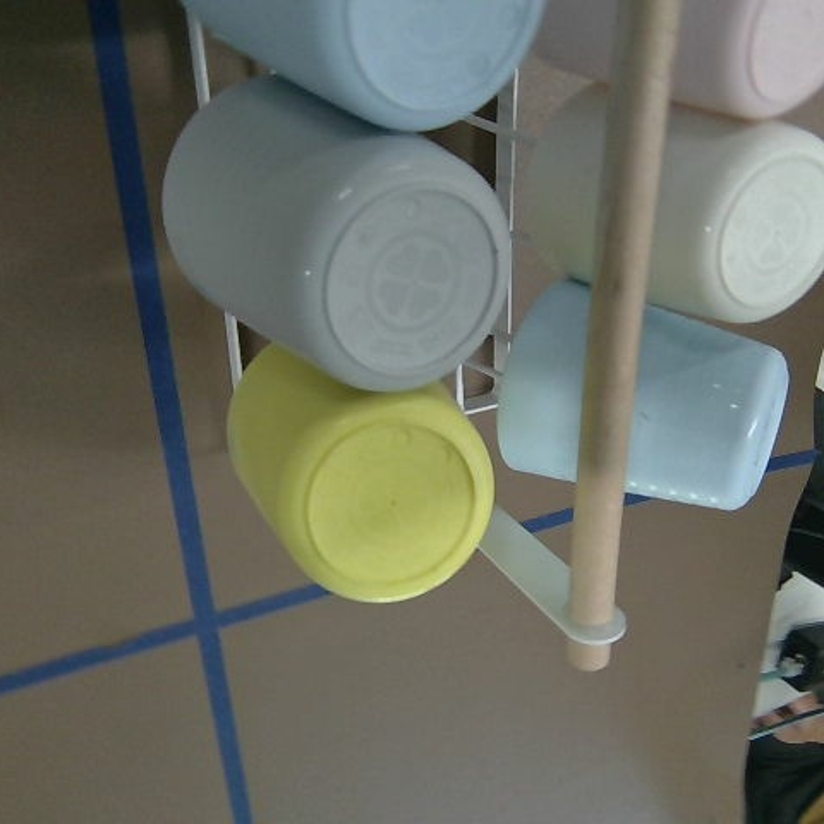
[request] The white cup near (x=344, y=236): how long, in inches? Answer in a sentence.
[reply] The longest measurement of the white cup near (x=344, y=236) is around 3.9 inches.
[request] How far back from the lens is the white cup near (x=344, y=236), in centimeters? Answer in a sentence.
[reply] The depth of the white cup near (x=344, y=236) is 16.8 centimeters.
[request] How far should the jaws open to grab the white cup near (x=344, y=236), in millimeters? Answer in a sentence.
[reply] Side to side, the width of the white cup near (x=344, y=236) is about 55 millimeters.
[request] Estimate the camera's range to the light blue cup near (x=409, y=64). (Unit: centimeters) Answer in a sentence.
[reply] Along the camera's viewing axis, the light blue cup near (x=409, y=64) is 16.6 centimeters out.
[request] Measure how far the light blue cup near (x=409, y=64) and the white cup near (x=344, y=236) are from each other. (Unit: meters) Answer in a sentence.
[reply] The direct distance between the light blue cup near (x=409, y=64) and the white cup near (x=344, y=236) works out to 0.038 meters.
